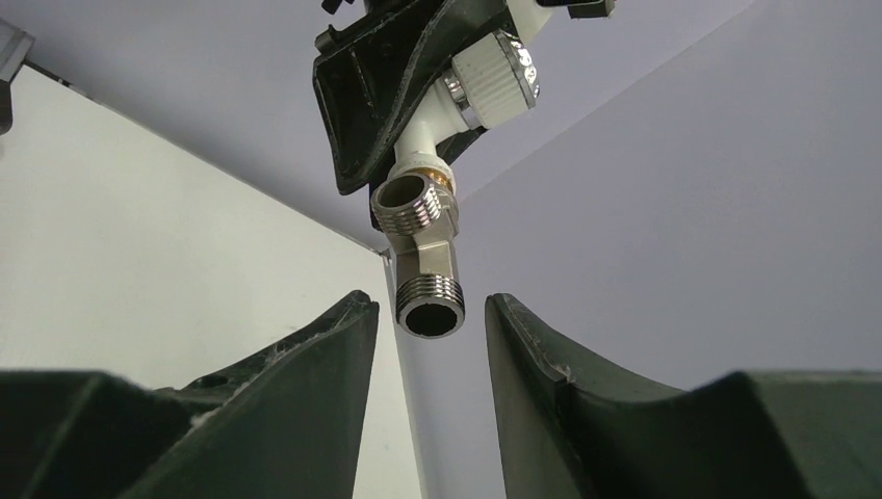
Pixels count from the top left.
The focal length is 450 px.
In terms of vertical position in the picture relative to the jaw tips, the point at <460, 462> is further down.
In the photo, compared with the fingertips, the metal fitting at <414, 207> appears higher.
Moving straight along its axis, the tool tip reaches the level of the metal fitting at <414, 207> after 2.4 cm.
